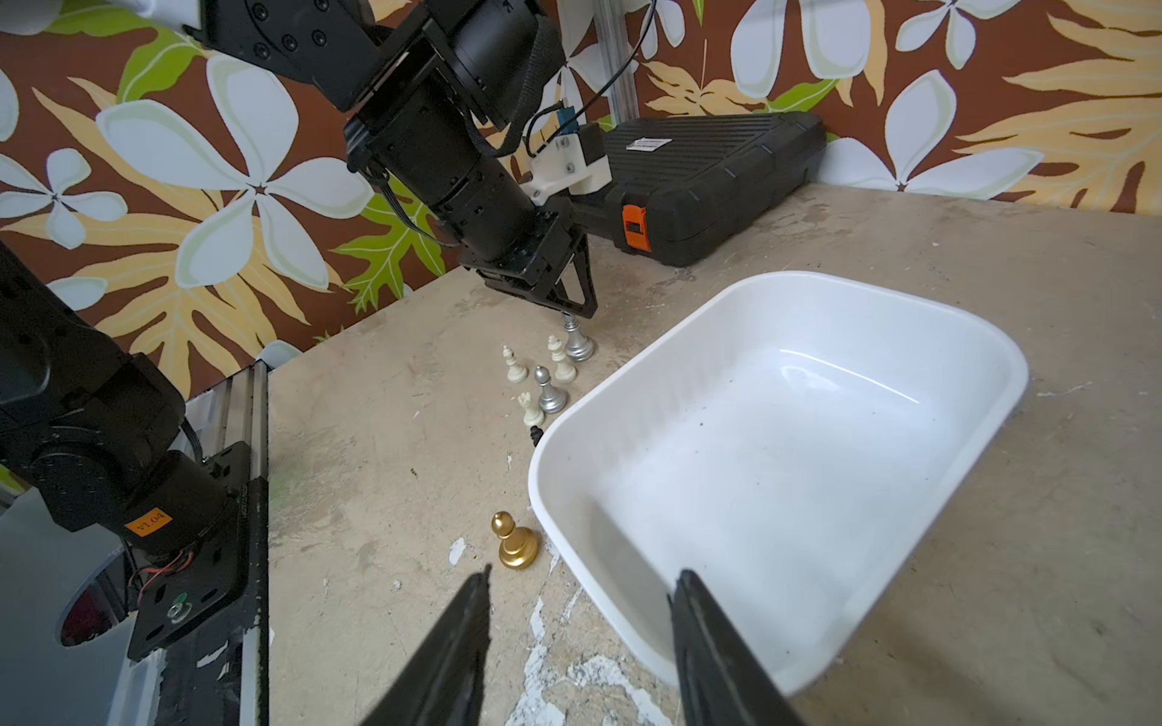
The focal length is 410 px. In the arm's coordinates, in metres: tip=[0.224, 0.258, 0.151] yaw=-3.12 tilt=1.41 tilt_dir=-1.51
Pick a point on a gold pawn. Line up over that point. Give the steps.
Gold pawn: pixel (518, 538)
Where the gripper would land: below the image
Offset right in the image ≈ -0.074 m
Offset up in the image ≈ 0.100 m
Image right, in the arm's axes = (cos(yaw), sin(yaw)) = (cos(-3.12), sin(-3.12)) = (-1.000, -0.022)
Image up, in the arm's axes = (-sin(yaw), cos(yaw)) = (0.022, -1.000)
Move = offset right × image right + offset up × image up = -0.074 × (-1.000, -0.022) + 0.100 × (0.022, -1.000) = (0.076, -0.098) m
Goal = tip + move = (0.224, 0.258) + (0.076, -0.098) = (0.300, 0.160) m
Length of the move = √(0.076² + (-0.098)²) = 0.124 m
Lined up before the move (within 0.02 m)? 0.124 ≥ 0.02, so no
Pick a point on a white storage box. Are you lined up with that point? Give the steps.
White storage box: pixel (768, 457)
Where the gripper would land: below the image
Offset right in the image ≈ 0.091 m
Offset up in the image ≈ 0.133 m
Image right, in the arm's axes = (cos(yaw), sin(yaw)) = (cos(-3.12), sin(-3.12)) = (-1.000, -0.022)
Image up, in the arm's axes = (-sin(yaw), cos(yaw)) = (0.022, -1.000)
Move = offset right × image right + offset up × image up = 0.091 × (-1.000, -0.022) + 0.133 × (0.022, -1.000) = (-0.088, -0.135) m
Goal = tip + move = (0.224, 0.258) + (-0.088, -0.135) = (0.136, 0.123) m
Length of the move = √((-0.088)² + (-0.135)²) = 0.161 m
Lined up (within 0.02 m)? 0.161 ≥ 0.02, so no
